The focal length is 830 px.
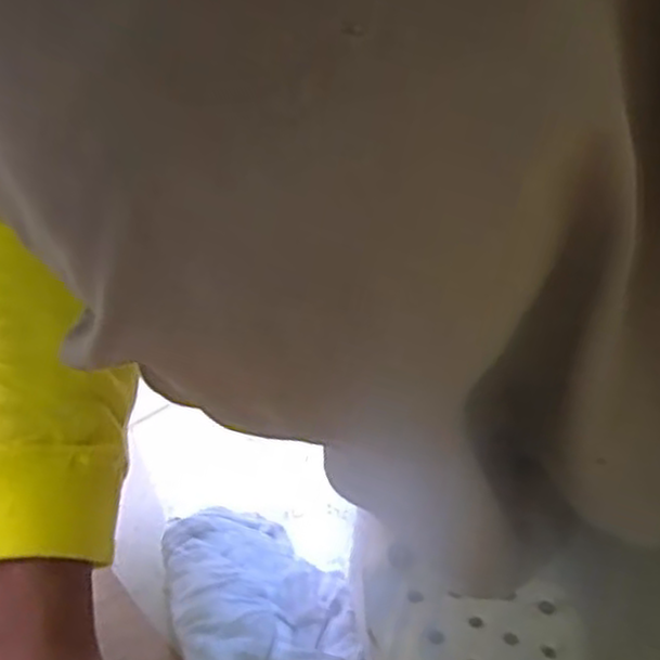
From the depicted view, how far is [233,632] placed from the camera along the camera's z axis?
394mm

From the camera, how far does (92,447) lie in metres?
0.369

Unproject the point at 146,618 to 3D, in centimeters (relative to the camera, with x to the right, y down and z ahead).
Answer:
(-10.4, 16.5, 45.2)

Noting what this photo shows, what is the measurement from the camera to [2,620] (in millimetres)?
322

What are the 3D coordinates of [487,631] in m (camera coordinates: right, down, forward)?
(0.080, 0.153, 0.395)

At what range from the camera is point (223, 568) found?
44.6 centimetres

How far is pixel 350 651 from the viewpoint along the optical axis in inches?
16.31

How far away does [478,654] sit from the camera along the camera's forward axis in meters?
0.388

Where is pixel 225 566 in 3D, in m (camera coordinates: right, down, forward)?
(-0.058, 0.133, 0.447)

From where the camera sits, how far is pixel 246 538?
470mm

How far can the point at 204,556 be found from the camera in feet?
1.491

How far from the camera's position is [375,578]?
434 mm
